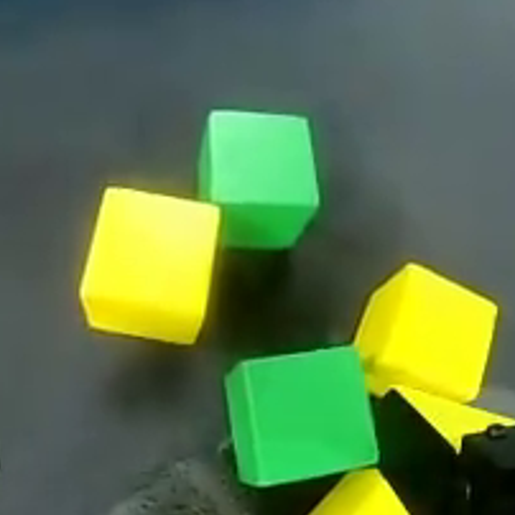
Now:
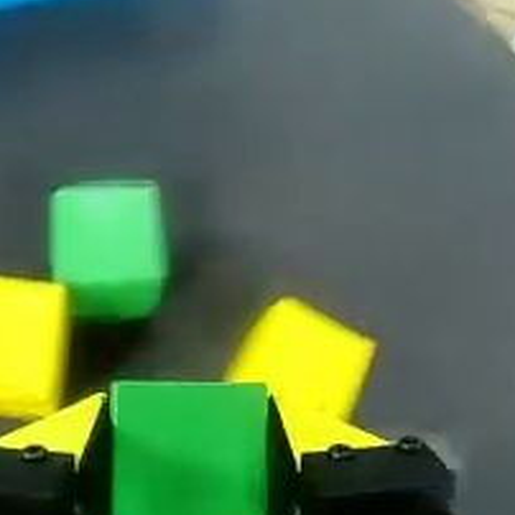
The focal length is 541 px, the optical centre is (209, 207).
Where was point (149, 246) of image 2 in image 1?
[306, 172]
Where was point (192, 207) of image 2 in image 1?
[335, 148]
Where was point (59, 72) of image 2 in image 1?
[197, 11]
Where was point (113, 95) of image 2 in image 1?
[251, 37]
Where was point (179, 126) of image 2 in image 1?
[317, 72]
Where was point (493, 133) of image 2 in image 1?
out of view
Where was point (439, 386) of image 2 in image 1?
out of view
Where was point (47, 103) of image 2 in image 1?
[185, 38]
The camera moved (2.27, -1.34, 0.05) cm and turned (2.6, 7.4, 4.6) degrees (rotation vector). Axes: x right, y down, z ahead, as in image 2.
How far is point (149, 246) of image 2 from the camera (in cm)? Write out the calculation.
Same point in image 1: (306, 172)
Lens distortion: small
Without the rotation = (306, 172) rotated by (-2.6, -7.4, -4.6) degrees = (233, 192)
Parallax in x = 233 − 149 = 84 px
Pixels from centre = 233 − 209 = 24 px
Depth = (focal length × move right − pixels from centre × move ahead) ÷ parallax = (541 × 2.27 − 24 × 0.05) ÷ 84 = (1228.07 − 1.2) ÷ 84 = 1226.87 ÷ 84 = 14.6 cm
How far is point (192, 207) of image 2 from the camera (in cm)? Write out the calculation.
Same point in image 1: (335, 148)
Lens distortion: small
Without the rotation = (335, 148) rotated by (-2.6, -7.4, -4.6) degrees = (259, 167)
Parallax in x = 259 − 192 = 67 px
Pixels from centre = 259 − 209 = 50 px
Depth = (focal length × move right − pixels from centre × move ahead) ÷ parallax = (541 × 2.27 − 50 × 0.05) ÷ 67 = (1228.07 − 2.5) ÷ 67 = 1225.57 ÷ 67 = 18.3 cm
